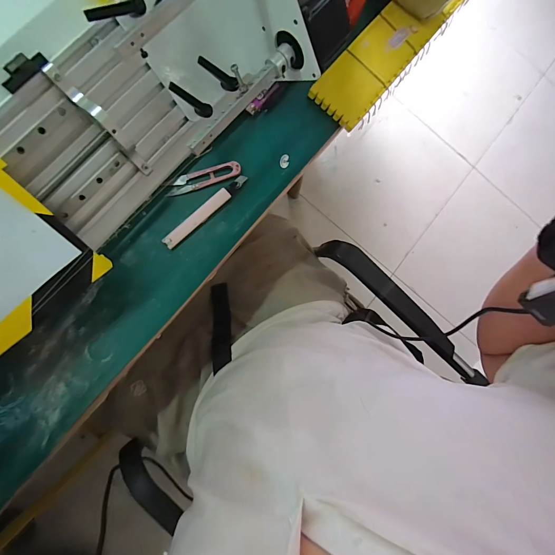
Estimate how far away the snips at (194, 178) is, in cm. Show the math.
Edges: (167, 193), (241, 171)
True size across the view ~ 10.0 cm
Apparent size = sqrt((241 - 167)**2 + (193 - 171)**2) = 77 px
Focal length ~ 310 px
Depth = focal length * true size / apparent size = 310 * 10.0 / 77 = 40.3 cm
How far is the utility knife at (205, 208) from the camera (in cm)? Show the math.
Edges: (165, 245), (246, 176)
True size across the view ~ 13.5 cm
Apparent size = sqrt((246 - 165)**2 + (245 - 176)**2) = 106 px
Depth = focal length * true size / apparent size = 310 * 13.5 / 106 = 39.5 cm
